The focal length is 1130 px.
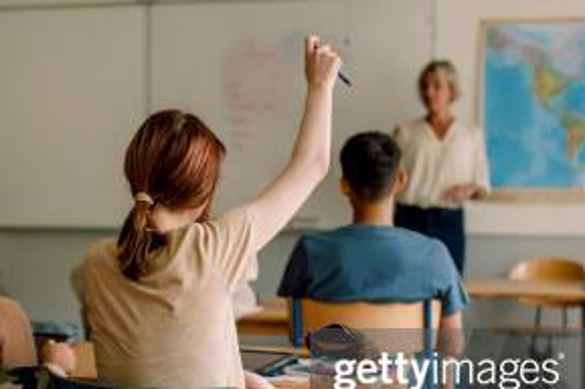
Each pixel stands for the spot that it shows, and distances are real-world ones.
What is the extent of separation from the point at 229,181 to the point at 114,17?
108 cm

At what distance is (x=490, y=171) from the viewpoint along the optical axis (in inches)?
226

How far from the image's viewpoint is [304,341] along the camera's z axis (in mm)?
3138

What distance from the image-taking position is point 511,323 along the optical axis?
570cm

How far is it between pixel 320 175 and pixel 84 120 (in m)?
4.36

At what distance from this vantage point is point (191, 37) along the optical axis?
19.6ft

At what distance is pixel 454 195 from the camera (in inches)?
216

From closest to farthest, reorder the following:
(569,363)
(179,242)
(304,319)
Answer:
(179,242) → (304,319) → (569,363)

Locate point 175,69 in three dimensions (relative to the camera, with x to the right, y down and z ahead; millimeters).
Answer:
(-626, -663, 6006)

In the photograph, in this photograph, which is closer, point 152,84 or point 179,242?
point 179,242

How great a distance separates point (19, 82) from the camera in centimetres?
616

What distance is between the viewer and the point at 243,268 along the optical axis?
1888 mm

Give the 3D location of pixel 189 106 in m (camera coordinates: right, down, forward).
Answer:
(-0.55, -0.47, 6.01)

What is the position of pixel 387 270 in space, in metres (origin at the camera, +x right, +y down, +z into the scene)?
(0.26, 0.21, 3.18)

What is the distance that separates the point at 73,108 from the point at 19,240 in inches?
31.6

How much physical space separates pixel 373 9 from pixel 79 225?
194 cm

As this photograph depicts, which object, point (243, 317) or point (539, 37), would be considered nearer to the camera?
point (243, 317)

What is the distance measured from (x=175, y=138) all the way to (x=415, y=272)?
1.39 m

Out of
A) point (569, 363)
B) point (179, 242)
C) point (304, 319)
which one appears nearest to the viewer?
point (179, 242)

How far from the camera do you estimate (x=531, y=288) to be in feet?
14.8

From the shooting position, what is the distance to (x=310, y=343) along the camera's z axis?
305cm

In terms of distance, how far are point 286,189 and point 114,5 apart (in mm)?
4400
